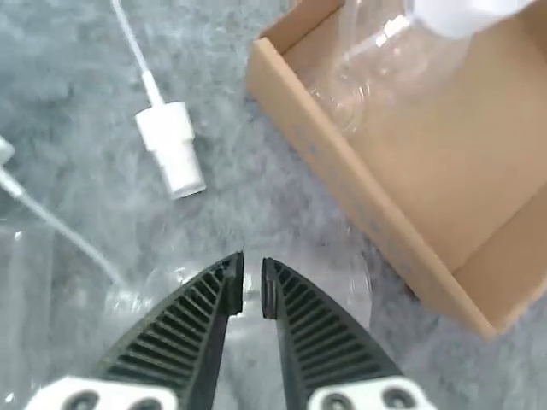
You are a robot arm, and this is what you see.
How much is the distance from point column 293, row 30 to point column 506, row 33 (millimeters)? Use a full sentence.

The vector from point column 293, row 30 to point column 506, row 33 has a length of 129 mm.

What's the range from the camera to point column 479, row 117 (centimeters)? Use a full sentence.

The distance from the camera to point column 479, row 117 is 21.4 cm.

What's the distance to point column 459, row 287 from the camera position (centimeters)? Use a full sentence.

Seen from the camera, point column 459, row 287 lies at a depth of 15.9 cm.

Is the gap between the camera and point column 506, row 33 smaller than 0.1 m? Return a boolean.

False

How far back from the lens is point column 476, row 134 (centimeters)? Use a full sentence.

Measured from the camera, point column 476, row 134 is 21.3 cm away.

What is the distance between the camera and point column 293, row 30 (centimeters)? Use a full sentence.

The camera is separated from point column 293, row 30 by 17.6 cm.

